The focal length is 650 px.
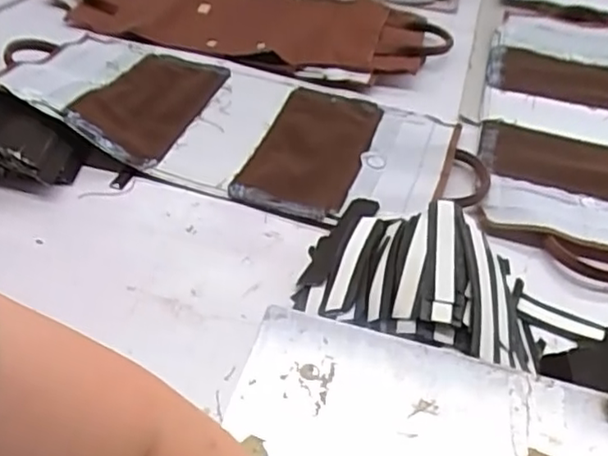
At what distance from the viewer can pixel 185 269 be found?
59.3 centimetres

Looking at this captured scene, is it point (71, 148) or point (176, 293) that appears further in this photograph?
point (71, 148)

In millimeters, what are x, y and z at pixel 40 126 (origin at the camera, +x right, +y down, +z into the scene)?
(-274, -105, 657)

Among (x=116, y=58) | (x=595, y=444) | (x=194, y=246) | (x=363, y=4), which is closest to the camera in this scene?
(x=595, y=444)

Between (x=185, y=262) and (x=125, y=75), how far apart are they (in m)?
0.313

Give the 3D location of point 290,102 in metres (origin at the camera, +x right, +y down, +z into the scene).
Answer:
(-0.017, -0.158, 0.814)

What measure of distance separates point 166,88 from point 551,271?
486 mm

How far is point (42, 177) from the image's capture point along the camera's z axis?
0.637m

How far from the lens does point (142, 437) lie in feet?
0.853

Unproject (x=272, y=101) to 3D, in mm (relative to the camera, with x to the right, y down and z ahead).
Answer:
(-39, -159, 811)

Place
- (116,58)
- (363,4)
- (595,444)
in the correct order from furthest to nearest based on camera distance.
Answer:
(363,4) > (116,58) > (595,444)

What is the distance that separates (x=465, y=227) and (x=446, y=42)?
39.9cm

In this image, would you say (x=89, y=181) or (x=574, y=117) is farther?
(x=574, y=117)

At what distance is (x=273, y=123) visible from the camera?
30.06 inches

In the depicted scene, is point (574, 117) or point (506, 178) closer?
point (506, 178)

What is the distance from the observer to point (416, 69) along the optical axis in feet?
2.899

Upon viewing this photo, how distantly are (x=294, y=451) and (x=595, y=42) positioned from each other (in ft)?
2.793

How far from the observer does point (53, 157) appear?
25.59 inches

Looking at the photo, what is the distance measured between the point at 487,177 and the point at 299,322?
401 millimetres

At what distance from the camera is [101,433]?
258 millimetres

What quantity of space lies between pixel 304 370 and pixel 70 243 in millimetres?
317

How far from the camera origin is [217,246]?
0.627 metres

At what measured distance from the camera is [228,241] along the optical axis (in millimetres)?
635
